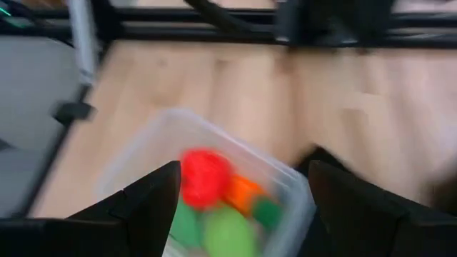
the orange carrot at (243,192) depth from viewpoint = 24 cm
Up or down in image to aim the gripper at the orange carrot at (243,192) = down
